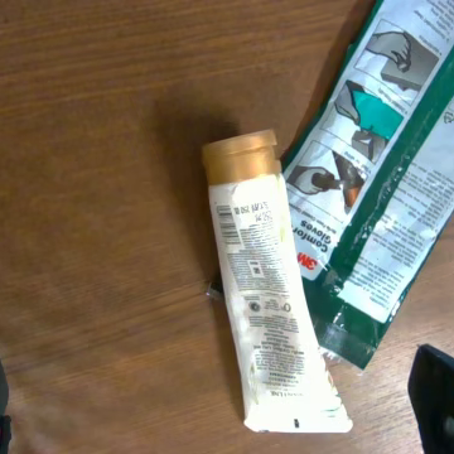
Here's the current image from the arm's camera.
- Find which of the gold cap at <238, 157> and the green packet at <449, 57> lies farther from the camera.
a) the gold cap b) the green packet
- b
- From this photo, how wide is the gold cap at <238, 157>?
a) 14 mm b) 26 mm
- b
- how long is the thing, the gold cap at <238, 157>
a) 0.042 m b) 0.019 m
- a
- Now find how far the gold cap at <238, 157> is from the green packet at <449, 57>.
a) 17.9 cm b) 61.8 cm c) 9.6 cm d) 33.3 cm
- a
